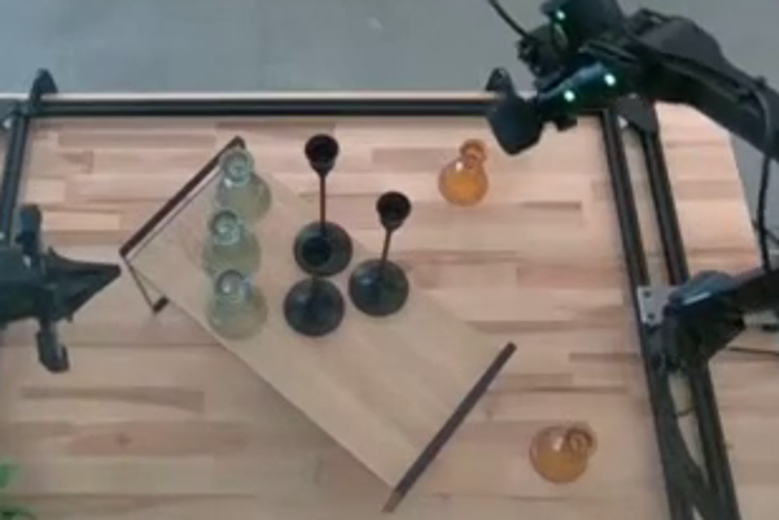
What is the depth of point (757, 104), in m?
0.707
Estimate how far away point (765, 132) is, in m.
0.700
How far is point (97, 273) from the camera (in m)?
0.887
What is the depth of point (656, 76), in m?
0.760
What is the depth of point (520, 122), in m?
0.889
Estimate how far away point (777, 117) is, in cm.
69.5
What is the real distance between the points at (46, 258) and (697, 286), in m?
0.729
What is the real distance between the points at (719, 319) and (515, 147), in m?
0.294
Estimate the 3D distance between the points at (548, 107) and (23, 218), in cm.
60.1
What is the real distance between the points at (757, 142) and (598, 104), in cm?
18.3
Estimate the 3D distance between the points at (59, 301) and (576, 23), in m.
0.613
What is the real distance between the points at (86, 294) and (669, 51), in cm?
64.6
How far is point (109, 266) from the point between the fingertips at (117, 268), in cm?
1.0
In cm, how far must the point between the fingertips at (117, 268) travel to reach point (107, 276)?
1.6
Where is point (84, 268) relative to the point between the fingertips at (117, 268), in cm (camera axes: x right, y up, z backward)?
-3.3, 0.1, 1.3
